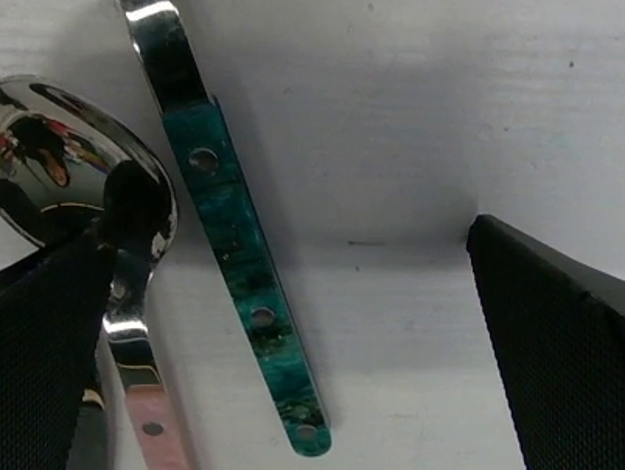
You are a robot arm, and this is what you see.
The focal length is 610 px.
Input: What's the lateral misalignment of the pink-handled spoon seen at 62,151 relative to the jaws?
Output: 0.051 meters left.
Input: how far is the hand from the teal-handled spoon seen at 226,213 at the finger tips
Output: 0.018 meters.
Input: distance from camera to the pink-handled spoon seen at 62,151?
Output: 0.135 meters.
